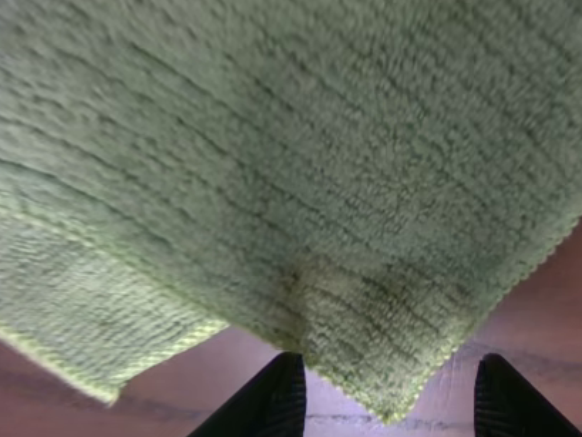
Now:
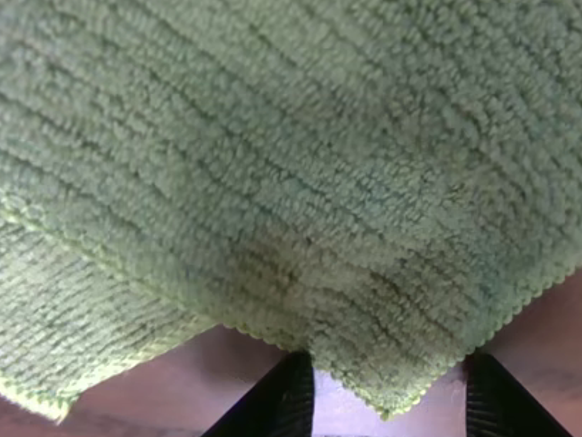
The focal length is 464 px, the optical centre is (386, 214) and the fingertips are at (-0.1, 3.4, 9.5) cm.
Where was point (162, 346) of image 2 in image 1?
[193, 340]
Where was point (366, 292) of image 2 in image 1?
[360, 295]
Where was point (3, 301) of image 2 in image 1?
[67, 304]
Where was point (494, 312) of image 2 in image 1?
[472, 308]
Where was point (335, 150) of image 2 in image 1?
[326, 174]
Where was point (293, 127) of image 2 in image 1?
[292, 158]
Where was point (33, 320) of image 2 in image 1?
[89, 320]
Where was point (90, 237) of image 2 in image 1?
[132, 251]
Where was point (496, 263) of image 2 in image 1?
[469, 264]
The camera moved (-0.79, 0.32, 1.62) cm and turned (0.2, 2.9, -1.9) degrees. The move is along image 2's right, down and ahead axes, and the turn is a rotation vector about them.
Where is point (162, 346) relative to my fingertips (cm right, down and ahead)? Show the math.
Match in image 1: (193, 340)
Lens distortion: small
Without the rotation = (193, 340) rotated by (-0.2, -2.9, 1.9) degrees = (160, 338)
Disparity in y = 338 - 346 = -8 px, too small to triangulate
Depth by eye ~ 9.0 cm
Right of the camera = (x - centre x) * depth / focal length = (162 - 386) * 9.0 / 464 = -4.3 cm
Down from the camera = (y - centre y) * depth / focal length = (346 - 214) * 9.0 / 464 = 2.6 cm
From the fingertips = (right, down, depth) - fingertips = (-4.3, 2.6, 9.0) - (-0.1, 3.4, 9.5) = (-4.2, -0.8, -0.5) cm
Between the fingers? maybe
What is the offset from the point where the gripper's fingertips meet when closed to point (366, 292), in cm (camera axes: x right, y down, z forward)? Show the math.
Match in image 1: (360, 295)
Lens distortion: small
Without the rotation = (360, 295) rotated by (-0.2, -2.9, 1.9) degrees = (334, 296)
Disparity in x = 334 - 366 = -32 px
Pixels from centre = 334 - 386 = -52 px
Depth = (focal length * move right - pixels from centre * move ahead) / disparity = (464 * (-0.79) - (-52) * 1.62) / (-32) = (-366.56 - (-84.24)) / (-32) = -282.32 / (-32) = 8.8 cm
Right of the camera = (x - centre x) * depth / focal length = (366 - 386) * 8.8 / 464 = -0.4 cm
Down from the camera = (y - centre y) * depth / focal length = (292 - 214) * 8.8 / 464 = 1.5 cm
From the fingertips = (right, down, depth) - fingertips = (-0.4, 1.5, 8.8) - (-0.1, 3.4, 9.5) = (-0.3, -1.9, -0.7) cm
Between the fingers? no
